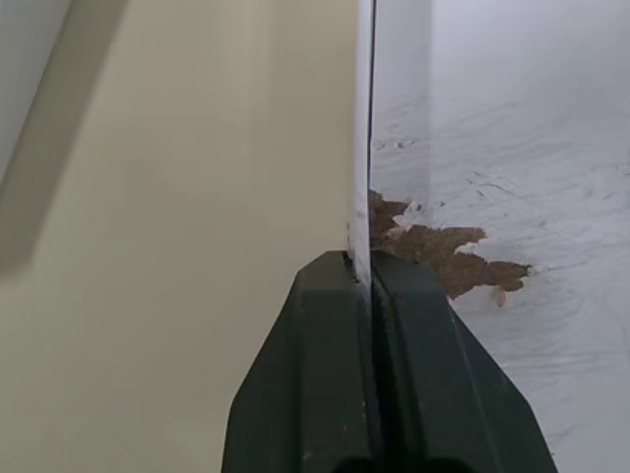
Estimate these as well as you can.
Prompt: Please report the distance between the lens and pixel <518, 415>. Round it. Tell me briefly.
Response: Approximately 7 cm.

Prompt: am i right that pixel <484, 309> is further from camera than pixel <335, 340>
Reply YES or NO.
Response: YES

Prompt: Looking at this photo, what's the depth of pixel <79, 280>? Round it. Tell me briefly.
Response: Pixel <79, 280> sits about 12 cm away.

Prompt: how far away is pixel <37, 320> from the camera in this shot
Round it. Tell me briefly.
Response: Estimated at 12 cm.

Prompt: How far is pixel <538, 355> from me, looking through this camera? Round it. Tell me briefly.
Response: 11 cm, roughly.

